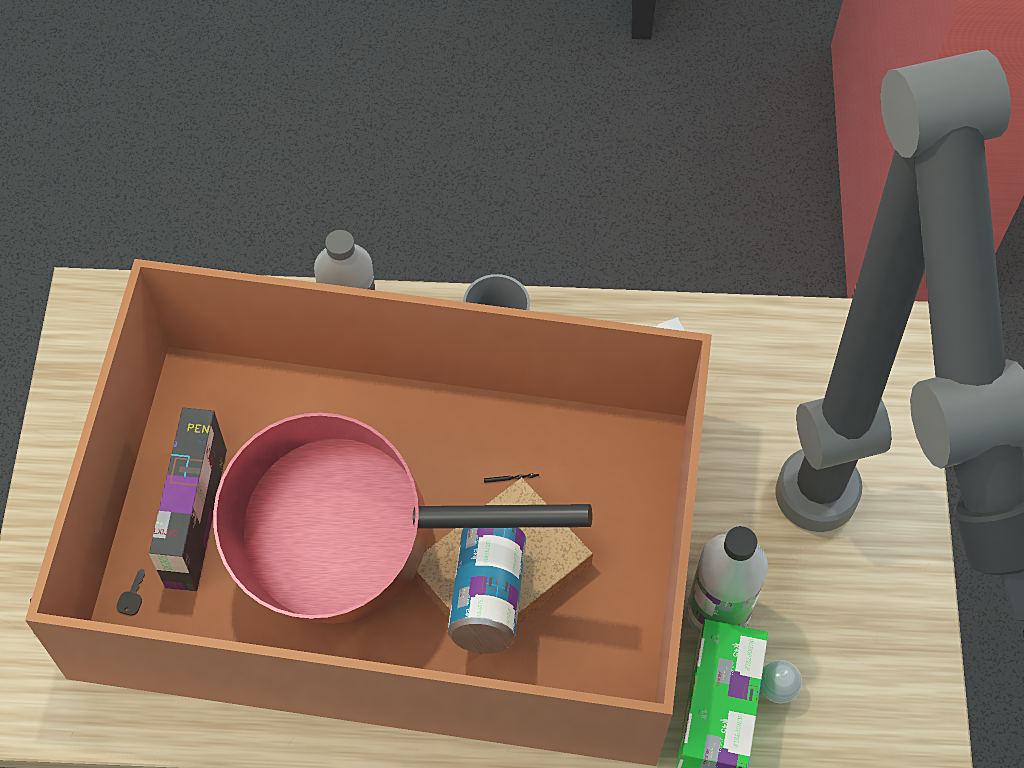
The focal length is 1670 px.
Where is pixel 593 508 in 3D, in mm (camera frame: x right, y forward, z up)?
(87, 1778, -133)

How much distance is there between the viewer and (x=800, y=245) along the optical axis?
9.607 ft

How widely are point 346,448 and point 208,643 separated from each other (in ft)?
0.94

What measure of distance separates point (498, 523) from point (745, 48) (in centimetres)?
178.9

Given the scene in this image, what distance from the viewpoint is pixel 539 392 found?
1833 millimetres

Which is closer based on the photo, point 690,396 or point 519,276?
point 690,396

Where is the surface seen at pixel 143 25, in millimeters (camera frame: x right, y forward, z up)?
(-697, 3151, 678)

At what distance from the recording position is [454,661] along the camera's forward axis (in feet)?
5.56

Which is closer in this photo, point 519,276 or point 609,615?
point 609,615

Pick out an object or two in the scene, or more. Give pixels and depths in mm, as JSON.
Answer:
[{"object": "ball", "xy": [780, 681], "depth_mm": 1648}, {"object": "bottle", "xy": [727, 579], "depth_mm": 1588}]

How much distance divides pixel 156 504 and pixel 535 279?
4.036ft

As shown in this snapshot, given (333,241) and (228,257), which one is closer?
(333,241)

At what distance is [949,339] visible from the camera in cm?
123.3

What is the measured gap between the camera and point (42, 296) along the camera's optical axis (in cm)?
286.4

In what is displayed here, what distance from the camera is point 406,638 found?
1707mm

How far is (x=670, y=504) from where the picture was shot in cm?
178.1

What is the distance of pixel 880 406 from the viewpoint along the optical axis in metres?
1.62

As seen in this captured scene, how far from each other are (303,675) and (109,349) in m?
0.39
